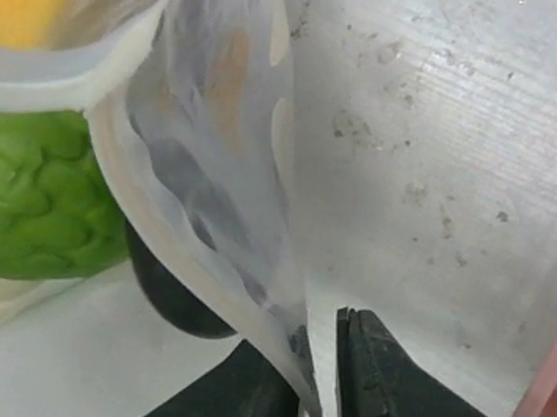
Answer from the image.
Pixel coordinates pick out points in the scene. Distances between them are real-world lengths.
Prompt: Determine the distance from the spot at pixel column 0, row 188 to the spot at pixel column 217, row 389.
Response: 0.127 metres

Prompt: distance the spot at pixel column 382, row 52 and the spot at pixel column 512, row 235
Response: 0.086 metres

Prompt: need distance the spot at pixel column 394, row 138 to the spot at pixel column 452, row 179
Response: 0.027 metres

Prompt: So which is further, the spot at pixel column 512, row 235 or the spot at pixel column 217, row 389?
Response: the spot at pixel column 512, row 235

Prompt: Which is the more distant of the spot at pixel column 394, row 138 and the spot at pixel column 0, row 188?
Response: the spot at pixel column 394, row 138

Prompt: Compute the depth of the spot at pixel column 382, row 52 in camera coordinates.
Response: 0.265 metres

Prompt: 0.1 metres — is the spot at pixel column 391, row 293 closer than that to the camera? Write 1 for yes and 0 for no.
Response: 0

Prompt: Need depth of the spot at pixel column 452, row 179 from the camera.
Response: 0.254 metres

